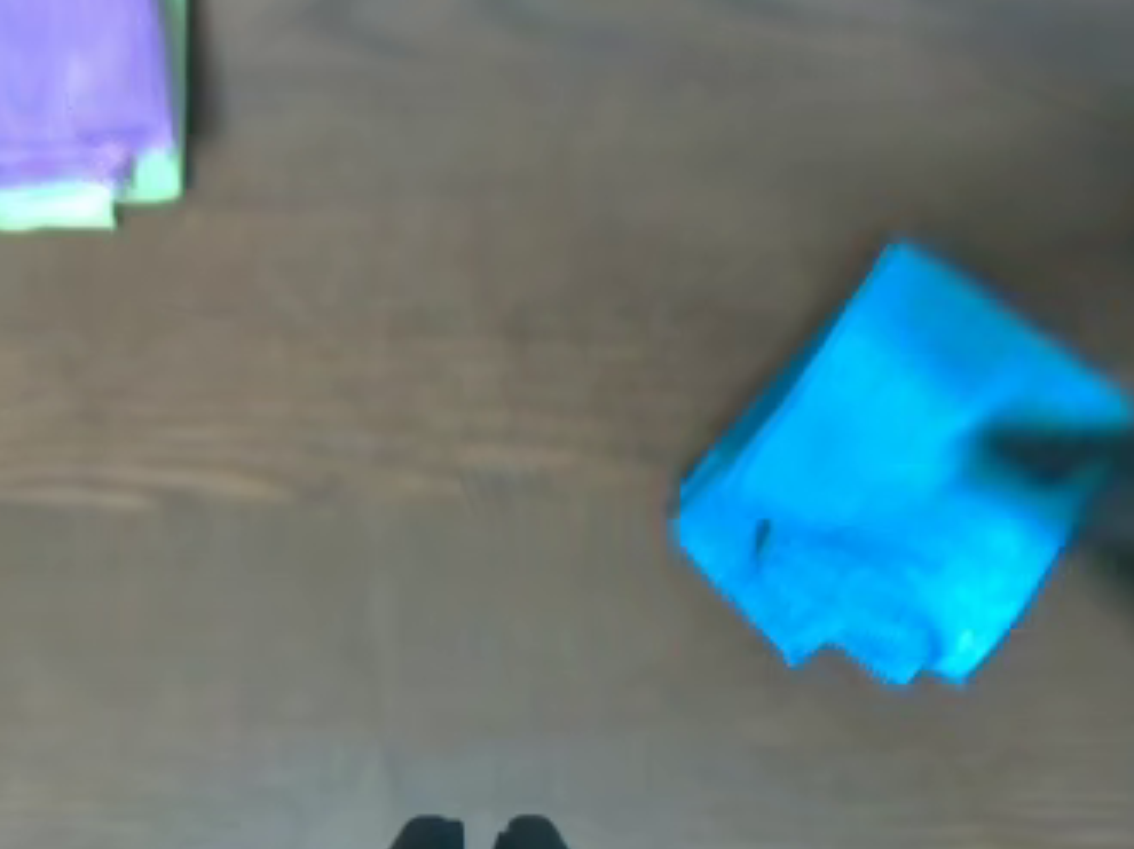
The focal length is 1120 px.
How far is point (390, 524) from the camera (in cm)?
46.5
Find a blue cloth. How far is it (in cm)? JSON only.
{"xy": [860, 531], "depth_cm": 40.0}
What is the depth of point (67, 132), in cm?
46.3
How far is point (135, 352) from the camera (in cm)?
50.1
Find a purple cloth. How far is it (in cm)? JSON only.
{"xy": [29, 60], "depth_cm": 47.5}
